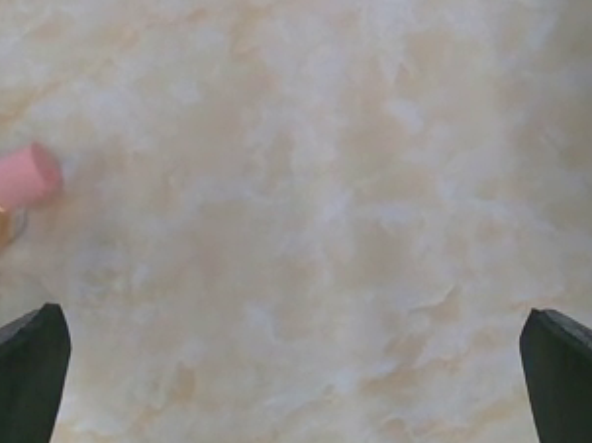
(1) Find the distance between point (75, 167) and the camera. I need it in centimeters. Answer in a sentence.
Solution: Point (75, 167) appears at a camera distance of 45.5 cm.
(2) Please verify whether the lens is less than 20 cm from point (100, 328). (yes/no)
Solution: no
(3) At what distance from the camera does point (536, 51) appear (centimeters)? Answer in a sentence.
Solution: The depth of point (536, 51) is 41.4 cm.
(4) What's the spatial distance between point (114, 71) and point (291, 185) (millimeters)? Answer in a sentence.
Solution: Taking depth into account, point (114, 71) and point (291, 185) are 136 mm apart.
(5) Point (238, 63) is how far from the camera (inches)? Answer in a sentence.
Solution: The range from the camera to point (238, 63) is 17.7 in.
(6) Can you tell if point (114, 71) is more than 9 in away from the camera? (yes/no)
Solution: yes
